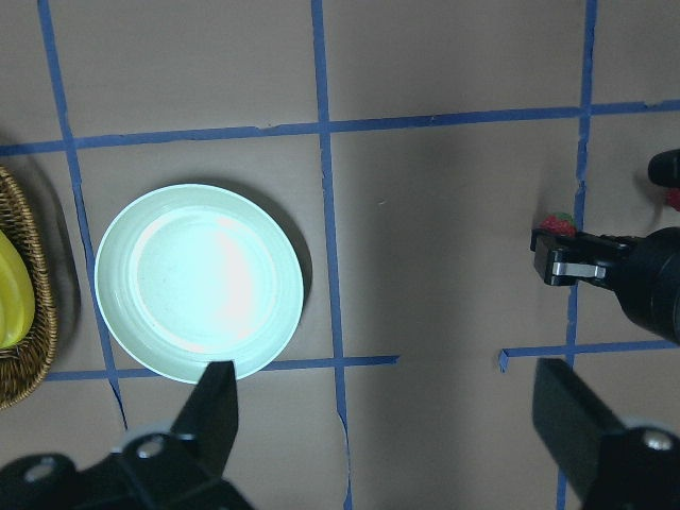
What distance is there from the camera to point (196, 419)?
4.40 inches

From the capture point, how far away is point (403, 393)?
0.525 m

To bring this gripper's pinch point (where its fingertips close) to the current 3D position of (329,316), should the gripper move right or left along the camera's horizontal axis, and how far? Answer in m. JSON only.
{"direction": "left", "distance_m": 0.030}

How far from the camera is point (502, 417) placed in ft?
1.746

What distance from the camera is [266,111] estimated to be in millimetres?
452

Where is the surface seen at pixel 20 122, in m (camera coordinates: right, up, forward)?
(-0.302, 0.120, 0.455)

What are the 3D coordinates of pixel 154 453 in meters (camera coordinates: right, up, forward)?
(-0.038, -0.039, 0.097)

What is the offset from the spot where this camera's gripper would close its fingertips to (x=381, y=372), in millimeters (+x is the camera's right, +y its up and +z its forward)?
(23, -86, 359)

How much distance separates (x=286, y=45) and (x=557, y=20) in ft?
0.780

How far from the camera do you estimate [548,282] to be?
14.32 inches

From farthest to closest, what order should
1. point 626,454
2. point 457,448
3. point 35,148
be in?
1. point 457,448
2. point 35,148
3. point 626,454

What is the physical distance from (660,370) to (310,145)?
429mm

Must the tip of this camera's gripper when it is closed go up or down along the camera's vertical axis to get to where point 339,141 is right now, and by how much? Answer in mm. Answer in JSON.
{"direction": "up", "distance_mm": 141}

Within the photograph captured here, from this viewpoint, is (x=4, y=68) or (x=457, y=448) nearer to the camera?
(x=4, y=68)

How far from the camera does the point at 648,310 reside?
312mm

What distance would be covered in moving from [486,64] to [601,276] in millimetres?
213

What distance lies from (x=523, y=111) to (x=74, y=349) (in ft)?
1.645

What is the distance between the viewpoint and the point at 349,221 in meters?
0.478

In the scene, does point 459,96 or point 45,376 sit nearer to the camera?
point 459,96

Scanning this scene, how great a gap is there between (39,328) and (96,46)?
274 mm

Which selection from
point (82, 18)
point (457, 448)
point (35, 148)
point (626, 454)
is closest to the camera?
point (626, 454)

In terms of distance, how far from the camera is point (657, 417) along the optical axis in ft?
1.751

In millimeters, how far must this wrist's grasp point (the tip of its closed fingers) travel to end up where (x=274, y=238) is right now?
323

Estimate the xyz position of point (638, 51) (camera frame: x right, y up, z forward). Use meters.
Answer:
(0.257, 0.179, 0.438)

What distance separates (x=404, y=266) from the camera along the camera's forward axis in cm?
48.9

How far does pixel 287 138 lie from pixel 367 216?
4.08 inches

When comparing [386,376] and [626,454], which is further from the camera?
[386,376]
